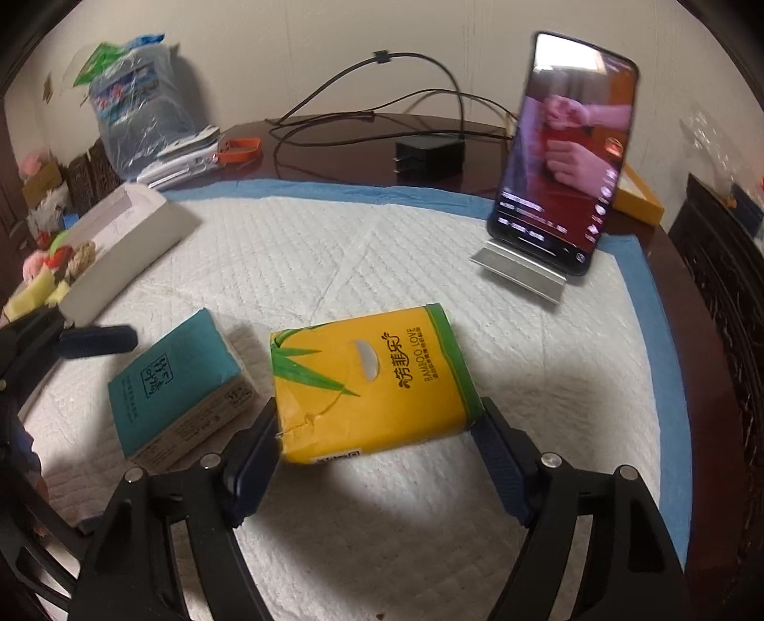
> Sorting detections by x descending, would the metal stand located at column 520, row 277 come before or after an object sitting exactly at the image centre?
before
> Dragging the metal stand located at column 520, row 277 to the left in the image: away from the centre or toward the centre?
toward the centre
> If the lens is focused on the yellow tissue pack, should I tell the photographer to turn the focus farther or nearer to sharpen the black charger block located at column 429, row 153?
farther
